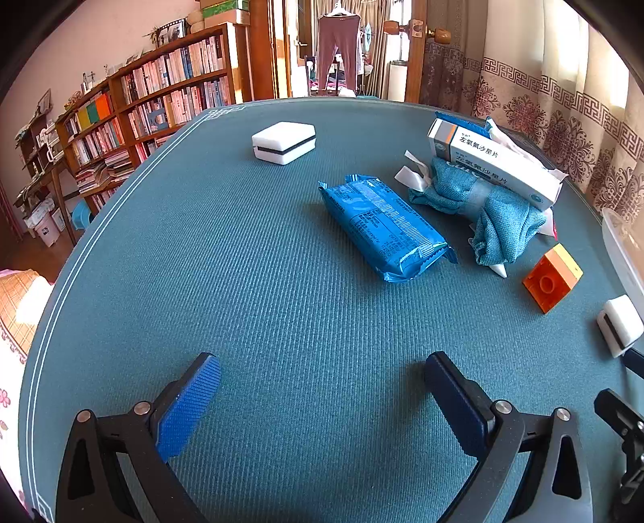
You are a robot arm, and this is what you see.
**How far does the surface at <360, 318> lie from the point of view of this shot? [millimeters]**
Its depth is about 128 mm.

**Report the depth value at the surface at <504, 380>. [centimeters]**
I'd estimate 10.2 cm.

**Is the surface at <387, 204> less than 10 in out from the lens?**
Yes.

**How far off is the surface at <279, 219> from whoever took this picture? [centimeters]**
About 17.4 cm.

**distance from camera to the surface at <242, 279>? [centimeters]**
Roughly 14.3 cm from the viewpoint.

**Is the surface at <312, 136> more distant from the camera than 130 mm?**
Yes.

